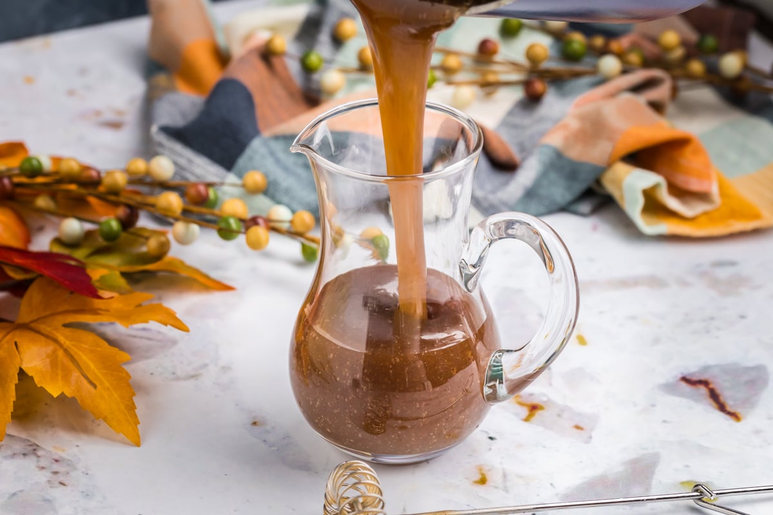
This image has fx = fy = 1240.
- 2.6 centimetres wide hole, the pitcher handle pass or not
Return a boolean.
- false
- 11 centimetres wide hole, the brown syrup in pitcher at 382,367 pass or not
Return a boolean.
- true
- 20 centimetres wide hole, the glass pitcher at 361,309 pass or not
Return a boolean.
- true
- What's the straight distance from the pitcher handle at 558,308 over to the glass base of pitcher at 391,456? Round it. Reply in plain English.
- Somewhere around 8 centimetres.
